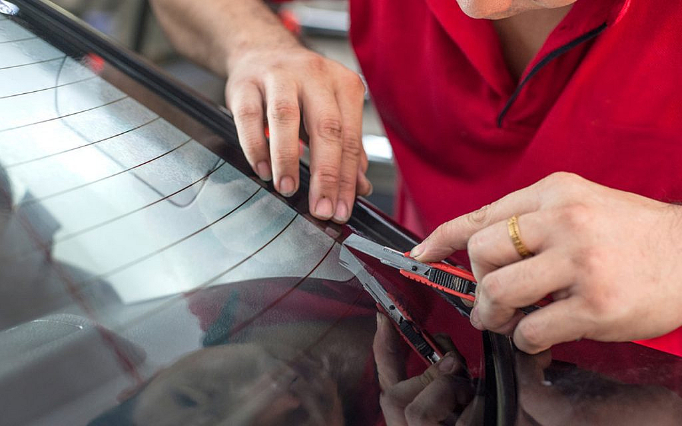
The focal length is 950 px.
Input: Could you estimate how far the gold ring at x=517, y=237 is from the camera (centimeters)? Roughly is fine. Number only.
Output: 45
